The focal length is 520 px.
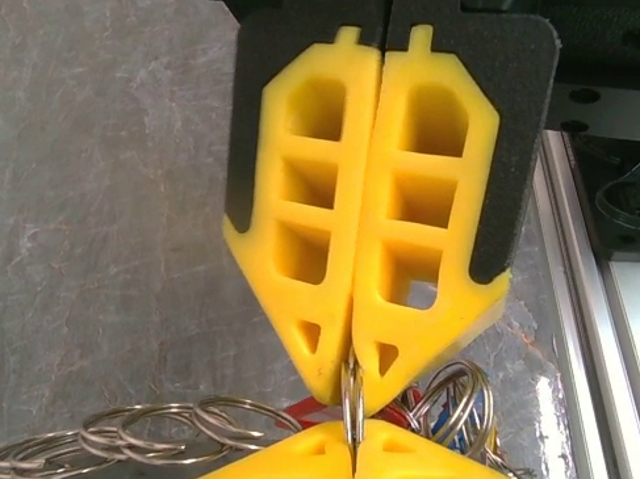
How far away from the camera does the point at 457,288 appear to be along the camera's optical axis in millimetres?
80

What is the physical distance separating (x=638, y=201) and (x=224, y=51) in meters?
0.35

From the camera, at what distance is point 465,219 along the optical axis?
0.08m

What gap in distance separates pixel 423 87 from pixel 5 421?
288 mm

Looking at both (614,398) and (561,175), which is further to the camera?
(561,175)

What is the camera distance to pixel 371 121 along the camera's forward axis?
83mm

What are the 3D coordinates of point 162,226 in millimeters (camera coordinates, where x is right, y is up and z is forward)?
(-104, 9, 348)

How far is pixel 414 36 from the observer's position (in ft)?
0.26

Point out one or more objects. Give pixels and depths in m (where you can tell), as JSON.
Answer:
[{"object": "grey table", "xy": [91, 202], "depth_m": 0.365}, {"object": "keyring", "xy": [351, 406]}]

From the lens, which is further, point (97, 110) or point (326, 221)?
point (97, 110)

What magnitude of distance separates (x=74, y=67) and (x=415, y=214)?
0.47m

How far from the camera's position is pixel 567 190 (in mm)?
340

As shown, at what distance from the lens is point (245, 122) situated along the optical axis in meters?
0.09

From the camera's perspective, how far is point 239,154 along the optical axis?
0.09 meters

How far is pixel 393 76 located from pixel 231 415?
22.5 cm

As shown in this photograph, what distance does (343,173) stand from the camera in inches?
3.34

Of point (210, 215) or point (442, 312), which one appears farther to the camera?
point (210, 215)

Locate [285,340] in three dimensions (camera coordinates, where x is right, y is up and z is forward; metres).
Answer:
(-0.006, -0.018, 0.092)
